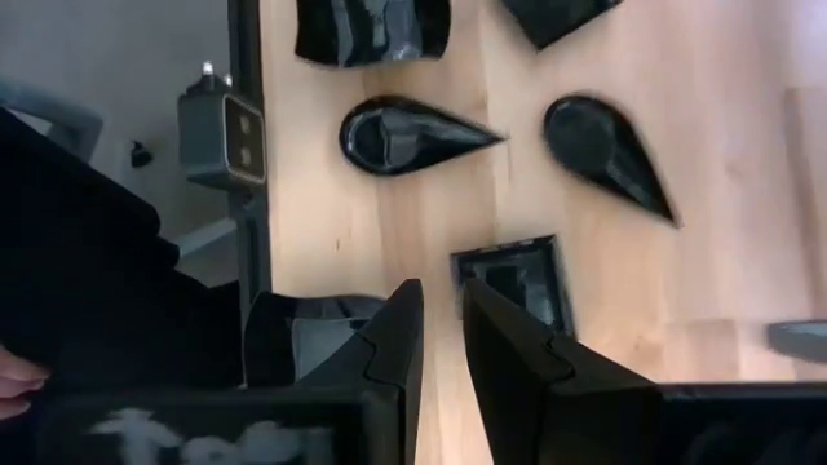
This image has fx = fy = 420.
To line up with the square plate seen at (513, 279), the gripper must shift right.
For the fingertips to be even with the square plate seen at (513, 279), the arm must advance 12.0 cm.
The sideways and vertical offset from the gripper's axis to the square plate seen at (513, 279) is 4.8 cm to the right and 5.5 cm down.
